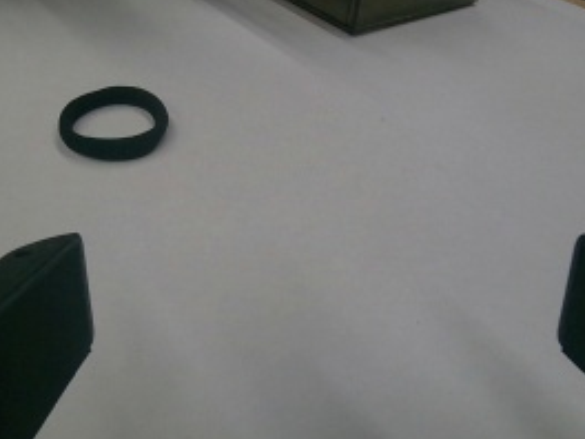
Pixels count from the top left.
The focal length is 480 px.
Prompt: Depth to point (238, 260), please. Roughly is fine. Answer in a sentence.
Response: The camera is 0.16 m from point (238, 260).

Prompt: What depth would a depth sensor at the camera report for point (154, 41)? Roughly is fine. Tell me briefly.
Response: Close to 0.28 m.

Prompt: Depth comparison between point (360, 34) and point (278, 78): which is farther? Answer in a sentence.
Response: That would be point (360, 34).

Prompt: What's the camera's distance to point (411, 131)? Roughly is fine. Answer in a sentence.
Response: I'd estimate 0.23 m.

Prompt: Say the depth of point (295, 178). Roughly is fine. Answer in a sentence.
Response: Its depth is about 0.20 m.

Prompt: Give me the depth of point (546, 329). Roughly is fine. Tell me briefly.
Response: Approximately 0.15 m.

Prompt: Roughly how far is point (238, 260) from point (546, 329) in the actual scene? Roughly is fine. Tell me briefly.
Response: Close to 0.10 m.

